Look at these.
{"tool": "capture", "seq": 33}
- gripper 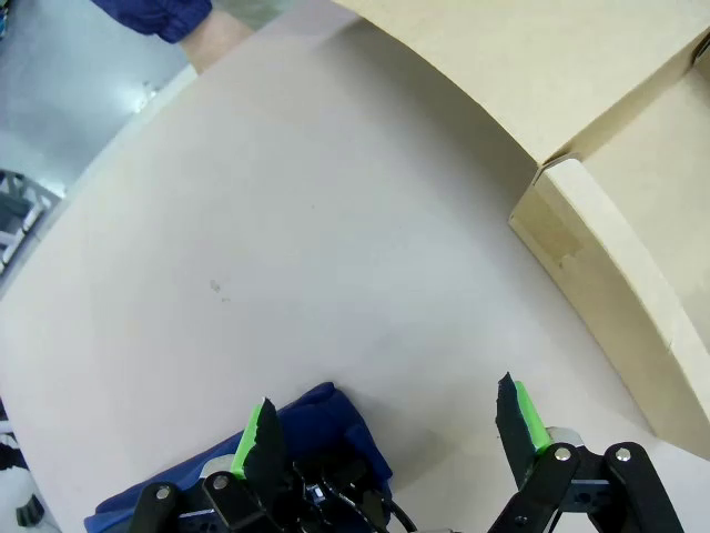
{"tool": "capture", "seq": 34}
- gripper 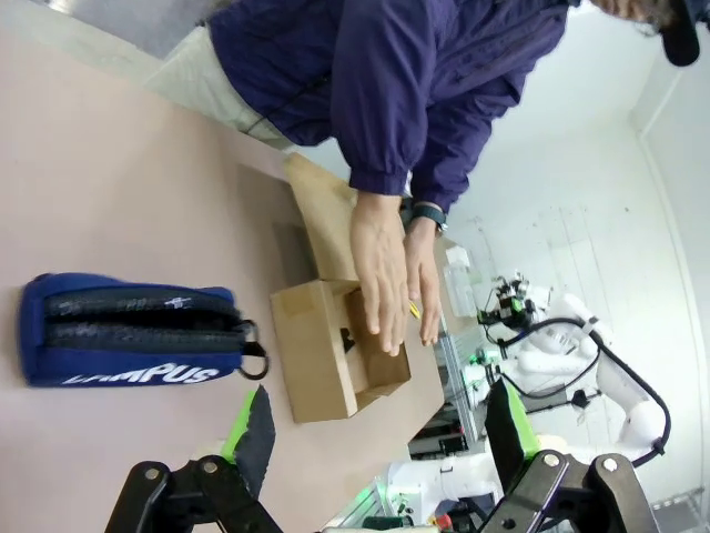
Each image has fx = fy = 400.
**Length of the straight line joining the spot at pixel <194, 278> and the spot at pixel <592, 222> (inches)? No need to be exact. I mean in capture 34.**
I get 132 in.

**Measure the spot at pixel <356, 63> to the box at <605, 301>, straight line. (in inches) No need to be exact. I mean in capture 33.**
Best guess: 9 in.

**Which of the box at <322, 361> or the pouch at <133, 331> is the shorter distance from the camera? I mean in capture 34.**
The pouch is closer to the camera.

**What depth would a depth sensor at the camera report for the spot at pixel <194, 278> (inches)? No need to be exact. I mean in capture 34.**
Close to 17 in.

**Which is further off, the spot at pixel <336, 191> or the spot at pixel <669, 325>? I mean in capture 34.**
Farther: the spot at pixel <669, 325>

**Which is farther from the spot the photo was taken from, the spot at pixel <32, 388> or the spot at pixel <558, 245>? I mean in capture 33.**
I'd go with the spot at pixel <32, 388>.

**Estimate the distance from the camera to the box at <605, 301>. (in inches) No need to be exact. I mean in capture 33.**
Roughly 7 in from the viewpoint.

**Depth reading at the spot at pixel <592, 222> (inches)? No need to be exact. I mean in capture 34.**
Roughly 116 in from the viewpoint.

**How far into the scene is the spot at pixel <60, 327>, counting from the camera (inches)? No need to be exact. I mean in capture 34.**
I'd estimate 8 in.

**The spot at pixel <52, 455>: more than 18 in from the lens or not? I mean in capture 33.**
no

